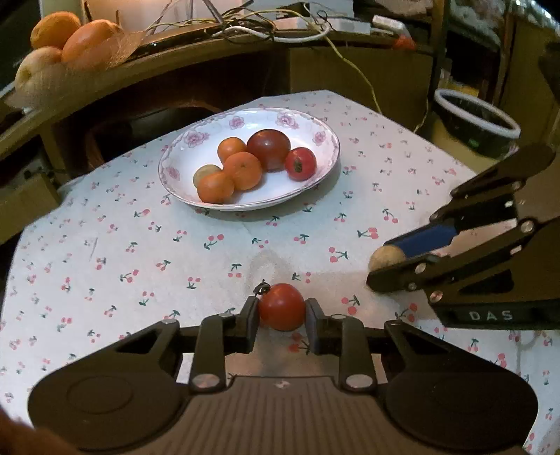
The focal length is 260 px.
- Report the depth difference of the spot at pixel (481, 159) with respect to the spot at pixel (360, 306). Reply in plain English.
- My estimate is 29 centimetres.
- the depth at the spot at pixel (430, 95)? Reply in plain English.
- 54 centimetres or so.
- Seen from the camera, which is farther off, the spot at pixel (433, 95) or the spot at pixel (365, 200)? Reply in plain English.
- Farther: the spot at pixel (433, 95)
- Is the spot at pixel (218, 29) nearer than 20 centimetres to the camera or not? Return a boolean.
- false
